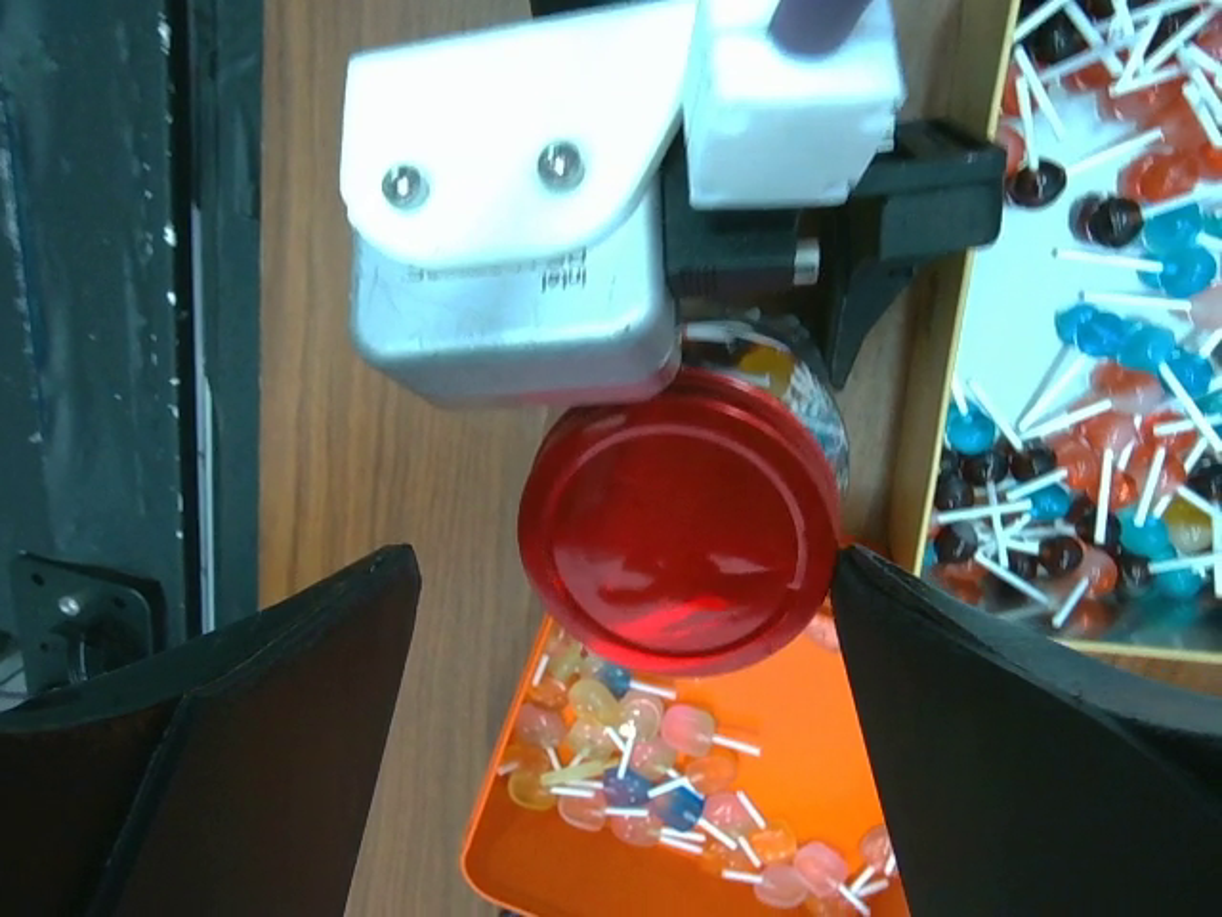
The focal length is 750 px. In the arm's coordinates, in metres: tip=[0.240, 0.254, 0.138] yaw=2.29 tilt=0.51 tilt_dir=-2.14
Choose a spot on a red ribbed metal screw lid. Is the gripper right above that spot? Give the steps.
Red ribbed metal screw lid: pixel (684, 520)
Spot straight below the gripper: (619, 560)
Gap right in the image: about 0.013 m
Gap up in the image: about 0.012 m
Image right, in the arm's axes = (cos(yaw), sin(yaw)) = (cos(2.29), sin(2.29)) = (-0.659, 0.752)
Image up, in the arm's axes = (-sin(yaw), cos(yaw)) = (-0.752, -0.659)
Move = gap right * image right + gap up * image up = 0.013 * (-0.659, 0.752) + 0.012 * (-0.752, -0.659) = (-0.018, 0.002) m
Target = tip + move = (0.240, 0.254) + (-0.018, 0.002) = (0.222, 0.256) m
Distance to move = sqrt((-0.018)^2 + 0.002^2) = 0.018 m
Lined up (within 0.02 m)? 0.018 < 0.02, so yes
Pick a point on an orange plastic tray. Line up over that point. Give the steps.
Orange plastic tray: pixel (556, 872)
Spot straight below the gripper: (619, 560)
Gap right in the image: about -0.043 m
Gap up in the image: about -0.210 m
Image right, in the arm's axes = (cos(yaw), sin(yaw)) = (cos(2.29), sin(2.29)) = (-0.659, 0.752)
Image up, in the arm's axes = (-sin(yaw), cos(yaw)) = (-0.752, -0.659)
Move = gap right * image right + gap up * image up = -0.043 * (-0.659, 0.752) + (-0.210) * (-0.752, -0.659) = (0.186, 0.106) m
Target = tip + move = (0.240, 0.254) + (0.186, 0.106) = (0.426, 0.360) m
Distance to move = sqrt(0.186^2 + 0.106^2) = 0.214 m
Lined up before the move (within 0.02 m)? 0.214 >= 0.02, so no
